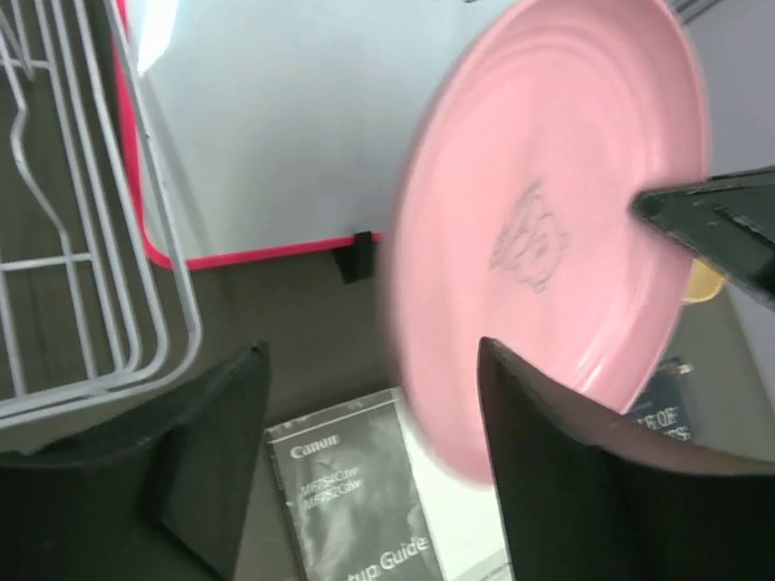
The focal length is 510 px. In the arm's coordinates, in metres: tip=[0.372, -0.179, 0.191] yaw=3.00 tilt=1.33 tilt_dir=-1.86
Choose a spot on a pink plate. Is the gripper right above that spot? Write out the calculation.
Pink plate: pixel (572, 109)
Where the gripper would land: (370, 350)
Offset right in the image ≈ 0.078 m
Offset up in the image ≈ 0.106 m
Image right, in the arm's axes = (cos(yaw), sin(yaw)) = (cos(3.00), sin(3.00)) = (-0.990, 0.141)
Image up, in the arm's axes = (-sin(yaw), cos(yaw)) = (-0.141, -0.990)
Move = offset right × image right + offset up × image up = 0.078 × (-0.990, 0.141) + 0.106 × (-0.141, -0.990) = (-0.092, -0.094) m
Target = tip + move = (0.372, -0.179) + (-0.092, -0.094) = (0.280, -0.273) m
Distance to move = √((-0.092)² + (-0.094)²) = 0.132 m
Lined up (within 0.02 m)? 0.132 ≥ 0.02, so no
